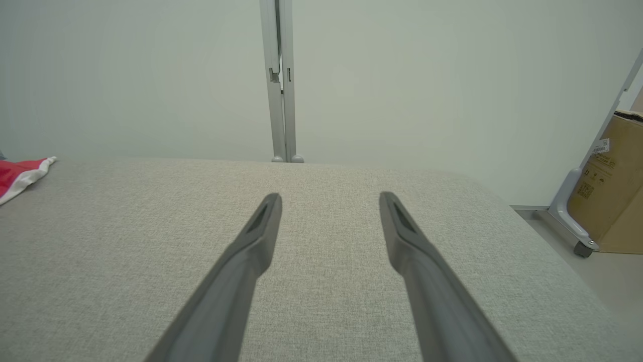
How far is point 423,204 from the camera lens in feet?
1.093

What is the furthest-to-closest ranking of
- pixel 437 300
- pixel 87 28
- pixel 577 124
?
pixel 577 124 → pixel 87 28 → pixel 437 300

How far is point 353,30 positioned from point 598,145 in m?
0.791

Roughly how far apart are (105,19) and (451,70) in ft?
2.747

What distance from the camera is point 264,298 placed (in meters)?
0.203

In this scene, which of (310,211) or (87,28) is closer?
(310,211)

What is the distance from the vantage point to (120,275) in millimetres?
213

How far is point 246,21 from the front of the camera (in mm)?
559

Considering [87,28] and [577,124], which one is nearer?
[87,28]

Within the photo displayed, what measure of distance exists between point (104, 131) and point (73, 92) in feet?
0.391

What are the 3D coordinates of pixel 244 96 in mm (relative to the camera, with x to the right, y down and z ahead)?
(-197, -214, 637)

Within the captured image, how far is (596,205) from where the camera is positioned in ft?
2.326

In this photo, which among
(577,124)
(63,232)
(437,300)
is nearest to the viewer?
(437,300)

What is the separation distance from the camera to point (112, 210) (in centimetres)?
28.7

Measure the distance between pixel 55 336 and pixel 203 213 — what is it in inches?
6.08

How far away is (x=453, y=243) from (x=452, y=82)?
50.8cm

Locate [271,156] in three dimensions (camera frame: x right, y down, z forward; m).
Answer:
(-0.145, -0.068, 0.718)

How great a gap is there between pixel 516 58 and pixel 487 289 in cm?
62.9

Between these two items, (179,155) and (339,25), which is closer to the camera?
(339,25)

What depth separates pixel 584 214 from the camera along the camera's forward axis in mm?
742

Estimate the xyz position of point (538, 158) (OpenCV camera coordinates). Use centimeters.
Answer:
(64.7, -6.4, 71.7)

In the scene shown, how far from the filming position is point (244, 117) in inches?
26.13

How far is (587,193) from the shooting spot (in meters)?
0.735
